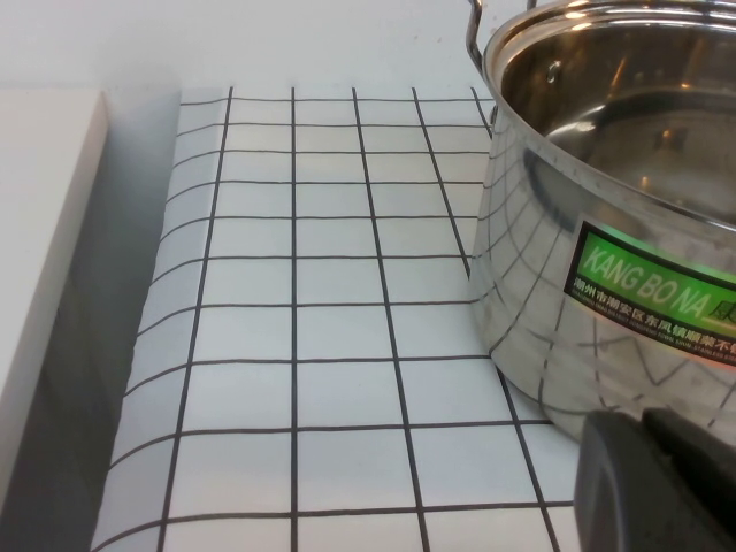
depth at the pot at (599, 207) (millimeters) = 238
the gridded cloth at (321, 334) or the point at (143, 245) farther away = point at (143, 245)
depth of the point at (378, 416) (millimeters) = 315
